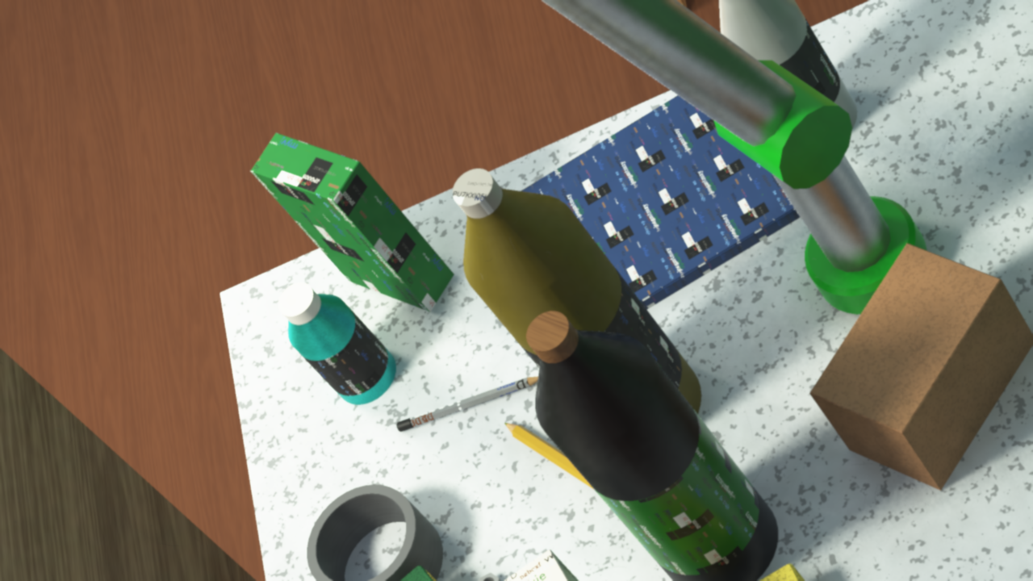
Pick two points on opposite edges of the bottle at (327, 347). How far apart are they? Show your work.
Real size: about 5.1 cm
Edge pixels: (310, 364), (358, 318)
Apparent size = sqrt((358 - 310)^2 + (364 - 318)^2) = 66 px
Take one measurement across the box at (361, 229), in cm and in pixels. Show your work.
Real size: about 19.3 cm
Edge pixels: (275, 133), (432, 308)
Apparent size = sqrt((432 - 275)^2 + (308 - 133)^2) = 235 px
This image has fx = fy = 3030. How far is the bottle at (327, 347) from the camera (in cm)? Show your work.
Depth = focal length * real size / apparent size = 3030 * 5.1 / 66 = 234.1 cm
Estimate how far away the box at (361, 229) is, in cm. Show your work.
Depth = focal length * real size / apparent size = 3030 * 19.3 / 235 = 248.8 cm
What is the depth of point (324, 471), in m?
2.387
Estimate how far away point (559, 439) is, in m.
2.007
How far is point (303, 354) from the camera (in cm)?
235.2
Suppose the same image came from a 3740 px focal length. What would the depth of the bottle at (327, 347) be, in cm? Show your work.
Depth = focal length * real size / apparent size = 3740 * 5.1 / 66 = 289.0 cm
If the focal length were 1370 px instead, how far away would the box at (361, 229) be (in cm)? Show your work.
Depth = focal length * real size / apparent size = 1370 * 19.3 / 235 = 112.5 cm
